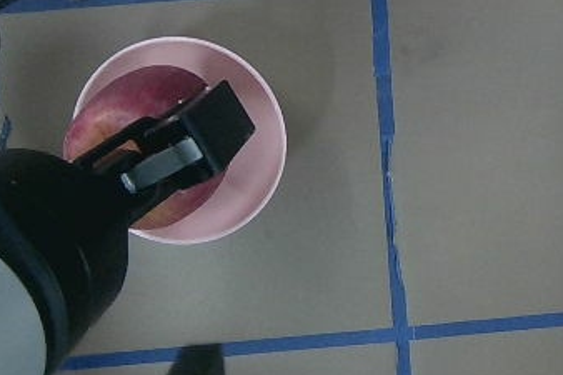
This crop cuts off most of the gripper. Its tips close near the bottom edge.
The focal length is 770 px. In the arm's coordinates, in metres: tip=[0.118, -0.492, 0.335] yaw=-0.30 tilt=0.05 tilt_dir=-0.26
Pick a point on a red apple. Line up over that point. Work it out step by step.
Red apple: at (152, 89)
Going straight down, the gripper lands at: (397, 115)
Gap right in the image ≈ -0.135 m
Gap up in the image ≈ 0.028 m
Image right, in the arm's axes = (cos(yaw), sin(yaw)) = (cos(-0.30), sin(-0.30)) = (0.955, -0.296)
Image up, in the arm's axes = (-sin(yaw), cos(yaw)) = (0.296, 0.955)
Move = gap right × image right + gap up × image up = -0.135 × (0.955, -0.296) + 0.028 × (0.296, 0.955) = (-0.121, 0.067) m
New position = tip + move = (0.118, -0.492) + (-0.121, 0.067) = (-0.003, -0.425) m
Distance to move = √((-0.121)² + 0.067²) = 0.138 m
Already lined up (within 0.02 m)? 0.138 ≥ 0.02, so no
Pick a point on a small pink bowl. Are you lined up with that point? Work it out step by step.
Small pink bowl: at (252, 177)
Going straight down, the gripper lands at: (397, 115)
Gap right in the image ≈ -0.090 m
Gap up in the image ≈ -0.032 m
Image right, in the arm's axes = (cos(yaw), sin(yaw)) = (cos(-0.30), sin(-0.30)) = (0.955, -0.296)
Image up, in the arm's axes = (-sin(yaw), cos(yaw)) = (0.296, 0.955)
Move = gap right × image right + gap up × image up = -0.090 × (0.955, -0.296) + (-0.032) × (0.296, 0.955) = (-0.095, -0.004) m
New position = tip + move = (0.118, -0.492) + (-0.095, -0.004) = (0.023, -0.496) m
Distance to move = √((-0.095)² + (-0.004)²) = 0.095 m
Lined up (within 0.02 m)? 0.095 ≥ 0.02, so no
